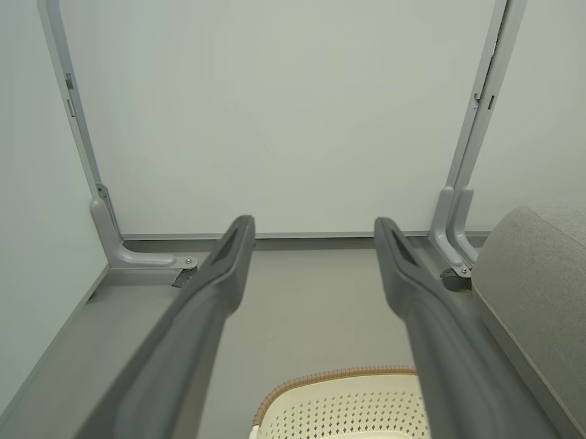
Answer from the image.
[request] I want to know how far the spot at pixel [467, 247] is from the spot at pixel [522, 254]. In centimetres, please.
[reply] 35.5 cm
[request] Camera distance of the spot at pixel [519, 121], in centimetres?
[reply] 76.7 cm
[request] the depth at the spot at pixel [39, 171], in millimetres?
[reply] 508 mm
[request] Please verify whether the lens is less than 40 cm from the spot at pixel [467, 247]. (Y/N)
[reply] N
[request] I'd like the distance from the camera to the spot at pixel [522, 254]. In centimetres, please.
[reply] 52.9 cm
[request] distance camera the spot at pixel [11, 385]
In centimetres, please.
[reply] 44.9 cm
